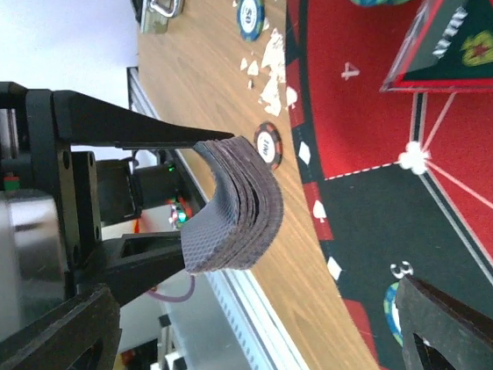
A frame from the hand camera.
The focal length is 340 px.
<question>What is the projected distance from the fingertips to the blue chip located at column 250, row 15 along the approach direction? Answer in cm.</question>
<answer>23.2</answer>
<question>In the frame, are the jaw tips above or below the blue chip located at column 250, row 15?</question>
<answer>below</answer>
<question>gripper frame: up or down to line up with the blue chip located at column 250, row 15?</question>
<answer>up</answer>
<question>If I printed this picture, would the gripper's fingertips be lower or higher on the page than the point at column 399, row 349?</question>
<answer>higher</answer>
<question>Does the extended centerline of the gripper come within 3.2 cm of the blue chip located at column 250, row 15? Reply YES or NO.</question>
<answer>NO</answer>
